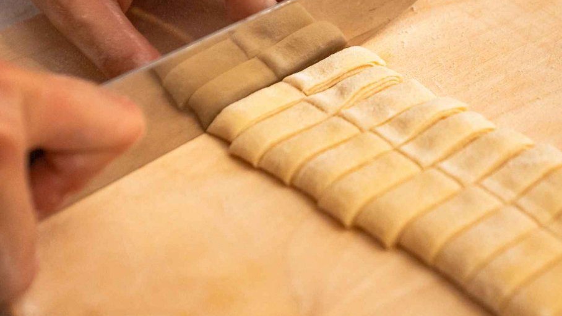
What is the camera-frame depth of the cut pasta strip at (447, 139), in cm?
58.8
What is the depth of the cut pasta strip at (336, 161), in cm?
57.8
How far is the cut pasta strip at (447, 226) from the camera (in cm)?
55.4
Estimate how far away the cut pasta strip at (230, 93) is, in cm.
61.2
